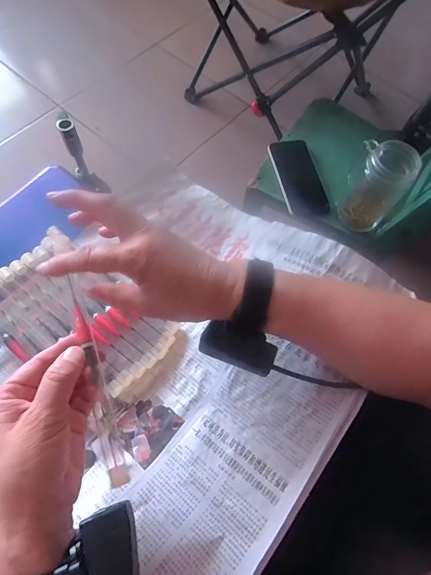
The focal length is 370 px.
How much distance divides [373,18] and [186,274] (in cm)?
72.9

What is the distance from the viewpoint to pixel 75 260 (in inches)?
11.32

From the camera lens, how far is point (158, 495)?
0.340 meters

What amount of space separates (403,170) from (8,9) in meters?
1.979

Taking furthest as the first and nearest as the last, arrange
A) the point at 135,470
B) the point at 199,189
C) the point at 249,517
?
1. the point at 199,189
2. the point at 135,470
3. the point at 249,517

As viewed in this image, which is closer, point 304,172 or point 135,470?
point 135,470

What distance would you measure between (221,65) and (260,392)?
3.390ft

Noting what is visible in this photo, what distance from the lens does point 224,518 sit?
322 millimetres

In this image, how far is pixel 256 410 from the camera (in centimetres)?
36.4

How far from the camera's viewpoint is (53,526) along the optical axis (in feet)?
0.800

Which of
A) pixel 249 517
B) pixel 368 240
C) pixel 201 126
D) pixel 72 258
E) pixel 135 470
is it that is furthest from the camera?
pixel 201 126

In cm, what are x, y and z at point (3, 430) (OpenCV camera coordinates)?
(-14.5, 9.8, 25.3)

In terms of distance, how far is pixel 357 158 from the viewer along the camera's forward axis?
1.974 feet

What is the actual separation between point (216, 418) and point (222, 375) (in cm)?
4.3

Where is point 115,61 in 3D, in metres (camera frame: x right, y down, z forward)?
(-0.471, -1.062, 1.730)

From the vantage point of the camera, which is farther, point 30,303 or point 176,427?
point 30,303

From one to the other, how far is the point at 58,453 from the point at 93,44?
1.960 metres

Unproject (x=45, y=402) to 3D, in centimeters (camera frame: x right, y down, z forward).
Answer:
(-11.7, 7.9, 25.3)

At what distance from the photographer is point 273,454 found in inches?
13.38

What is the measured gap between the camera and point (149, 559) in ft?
0.991

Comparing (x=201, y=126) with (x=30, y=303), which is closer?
(x=30, y=303)

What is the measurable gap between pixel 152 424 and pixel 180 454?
4.3cm

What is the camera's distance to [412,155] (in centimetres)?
53.9
